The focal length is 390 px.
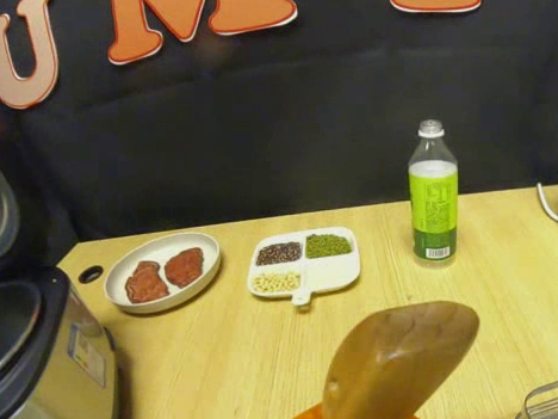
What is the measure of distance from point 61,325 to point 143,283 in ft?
0.942

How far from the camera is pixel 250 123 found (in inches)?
26.39

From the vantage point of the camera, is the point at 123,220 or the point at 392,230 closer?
the point at 392,230

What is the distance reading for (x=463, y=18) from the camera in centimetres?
52.0

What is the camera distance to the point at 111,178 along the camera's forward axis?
759mm

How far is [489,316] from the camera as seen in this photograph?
0.362m

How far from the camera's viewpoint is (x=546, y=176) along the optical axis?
2.052 feet

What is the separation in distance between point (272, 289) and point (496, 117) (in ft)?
1.681

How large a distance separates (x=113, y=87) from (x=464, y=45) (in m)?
0.635

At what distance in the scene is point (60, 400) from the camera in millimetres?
244

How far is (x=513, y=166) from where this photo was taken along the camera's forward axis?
0.631m

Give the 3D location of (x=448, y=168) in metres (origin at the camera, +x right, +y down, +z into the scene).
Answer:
(0.198, -0.057, 0.419)

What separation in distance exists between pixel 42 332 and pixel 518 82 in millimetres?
783

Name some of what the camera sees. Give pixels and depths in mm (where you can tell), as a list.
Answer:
- wooden spoon (395, 371): 77 mm
- open cooker (1, 383)
- green bottle (433, 198): 430 mm

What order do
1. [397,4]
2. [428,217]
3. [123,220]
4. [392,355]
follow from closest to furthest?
[392,355]
[428,217]
[397,4]
[123,220]

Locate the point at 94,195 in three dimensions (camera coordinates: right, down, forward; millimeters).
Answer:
(-413, -42, 787)

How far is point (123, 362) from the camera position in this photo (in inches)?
17.28

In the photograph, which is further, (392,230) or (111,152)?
(111,152)
